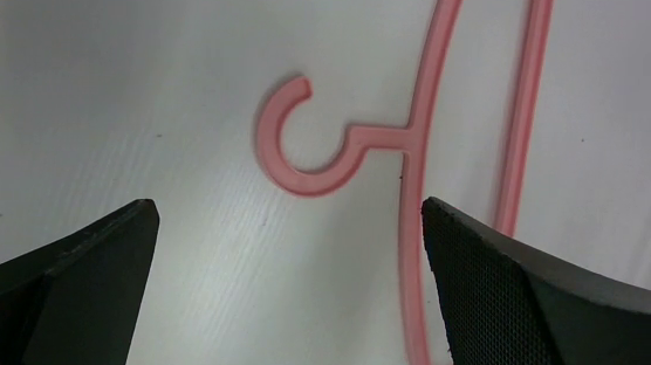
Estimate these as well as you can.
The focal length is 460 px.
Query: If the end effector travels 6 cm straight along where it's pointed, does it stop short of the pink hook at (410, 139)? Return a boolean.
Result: True
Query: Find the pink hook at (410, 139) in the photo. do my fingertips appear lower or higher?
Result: Lower
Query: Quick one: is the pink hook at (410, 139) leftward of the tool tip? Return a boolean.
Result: False
